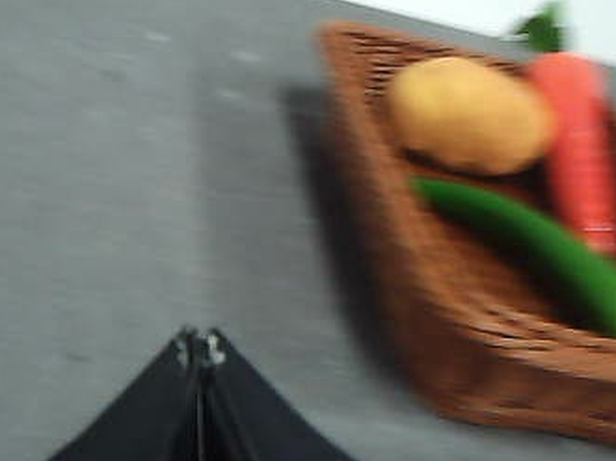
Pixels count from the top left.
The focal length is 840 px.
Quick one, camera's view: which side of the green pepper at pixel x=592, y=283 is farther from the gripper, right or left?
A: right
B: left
A
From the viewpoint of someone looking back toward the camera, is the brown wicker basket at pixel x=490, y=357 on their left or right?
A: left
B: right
A
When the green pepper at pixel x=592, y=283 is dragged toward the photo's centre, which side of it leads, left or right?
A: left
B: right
A
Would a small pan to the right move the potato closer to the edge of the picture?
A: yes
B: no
B
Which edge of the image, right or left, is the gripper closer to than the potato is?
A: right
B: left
B
